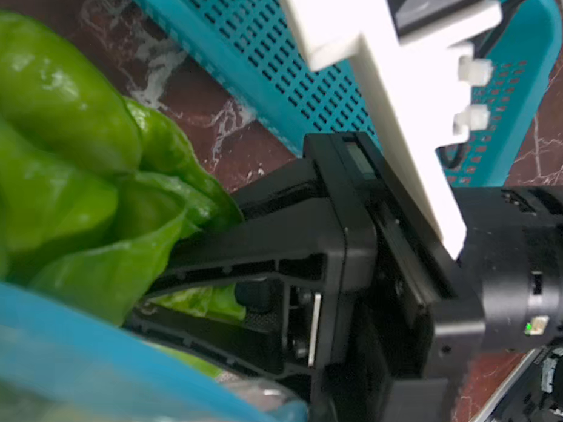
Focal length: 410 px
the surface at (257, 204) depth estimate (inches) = 5.3
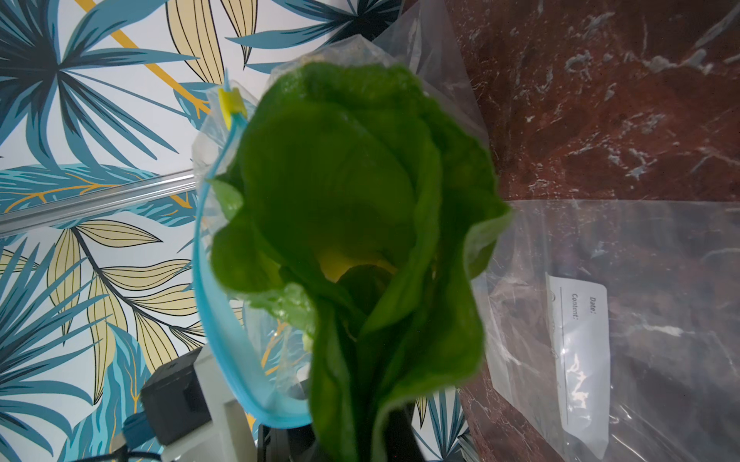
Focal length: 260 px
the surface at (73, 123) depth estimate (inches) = 16.3
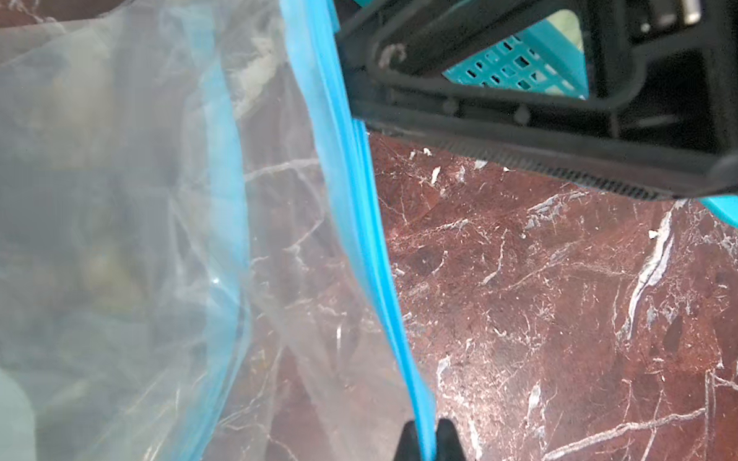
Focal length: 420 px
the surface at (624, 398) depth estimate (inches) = 10.4
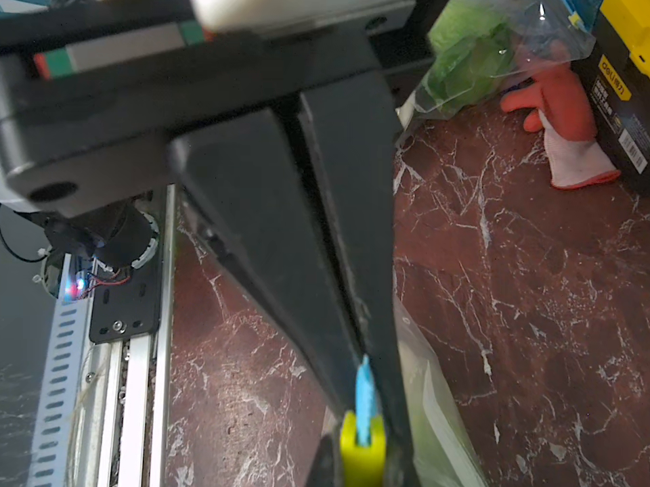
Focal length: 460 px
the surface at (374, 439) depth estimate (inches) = 3.5
